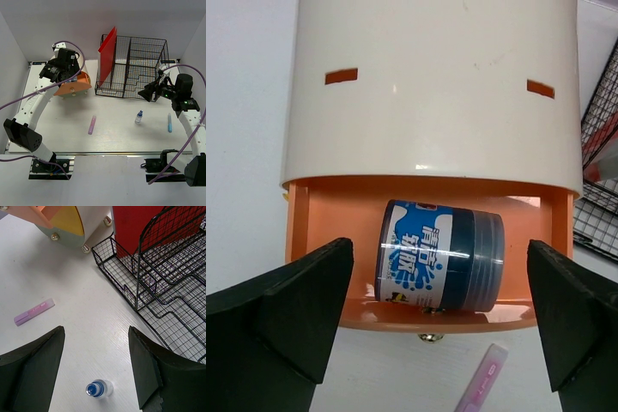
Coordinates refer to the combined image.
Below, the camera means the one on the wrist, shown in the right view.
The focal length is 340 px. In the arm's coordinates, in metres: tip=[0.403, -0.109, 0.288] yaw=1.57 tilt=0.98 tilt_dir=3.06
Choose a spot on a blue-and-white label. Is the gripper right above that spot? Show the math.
Blue-and-white label: pixel (439, 266)
Spot straight below the gripper: (433, 245)
Gap right in the picture ≈ 0.003 m
Gap up in the picture ≈ -0.011 m
Picture right, in the arm's axes = (cos(yaw), sin(yaw)) = (cos(1.57), sin(1.57)) = (0.001, 1.000)
Picture up, in the arm's axes = (-sin(yaw), cos(yaw)) = (-1.000, 0.001)
Move = gap right × picture right + gap up × picture up = 0.003 × (0.001, 1.000) + (-0.011) × (-1.000, 0.001) = (0.011, 0.003) m
Goal = tip + move = (0.403, -0.109) + (0.011, 0.003) = (0.414, -0.106) m
Length of the move = √(0.011² + 0.003²) = 0.011 m
Lined up (within 0.02 m)? 0.011 < 0.02, so yes
